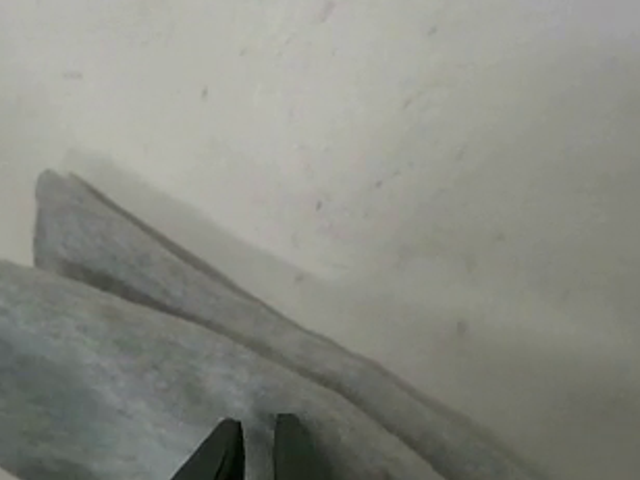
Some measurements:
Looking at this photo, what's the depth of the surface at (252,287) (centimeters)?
18.6

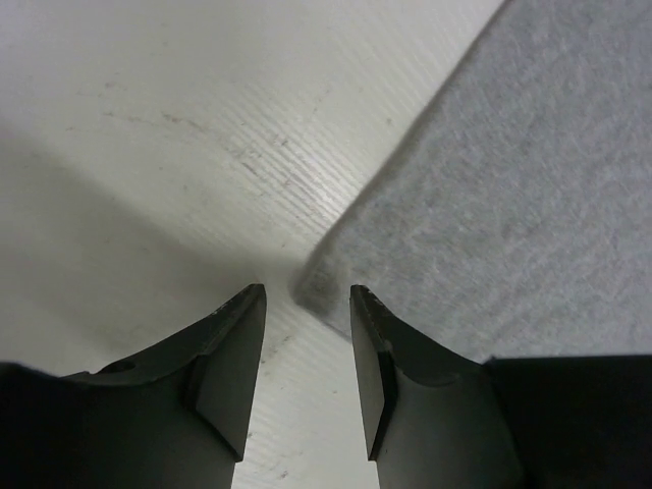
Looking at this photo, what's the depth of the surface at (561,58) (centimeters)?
19.3

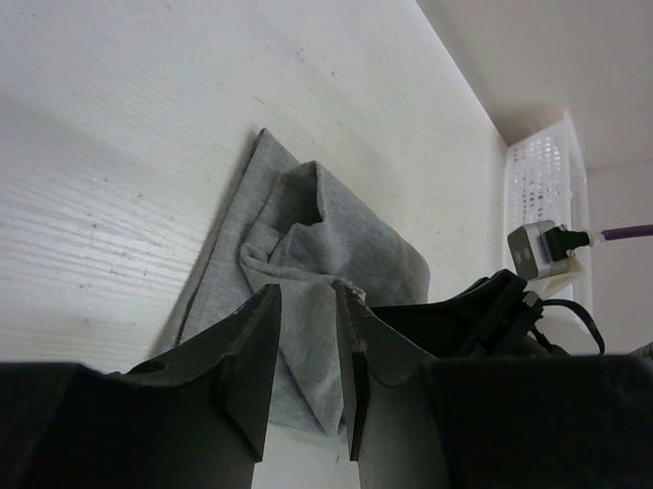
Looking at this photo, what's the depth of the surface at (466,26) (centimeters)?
54.6

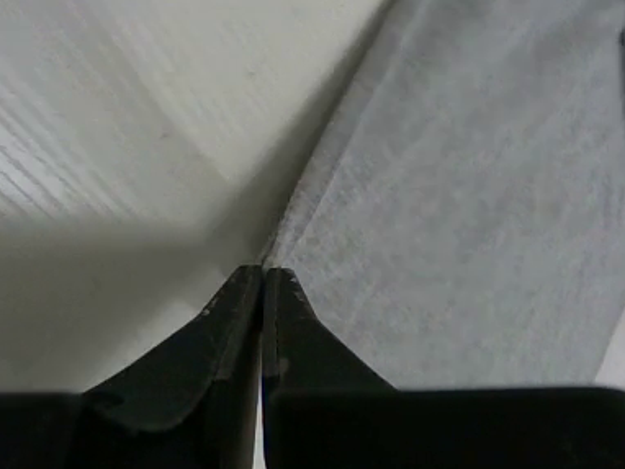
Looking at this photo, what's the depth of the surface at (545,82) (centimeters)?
29.1

